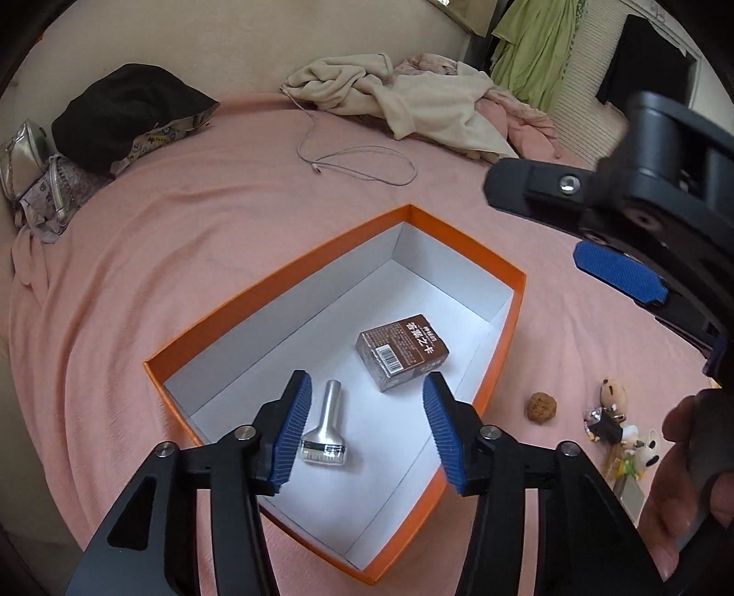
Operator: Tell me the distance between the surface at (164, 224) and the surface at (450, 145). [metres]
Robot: 0.657 m
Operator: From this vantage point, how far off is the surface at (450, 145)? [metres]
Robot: 0.609 m
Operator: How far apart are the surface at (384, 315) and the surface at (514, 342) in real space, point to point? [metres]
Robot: 0.131 m
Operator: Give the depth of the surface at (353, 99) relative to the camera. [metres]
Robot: 0.559 m
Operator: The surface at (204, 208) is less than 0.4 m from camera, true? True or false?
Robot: true
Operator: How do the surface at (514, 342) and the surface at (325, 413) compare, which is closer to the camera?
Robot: the surface at (325, 413)
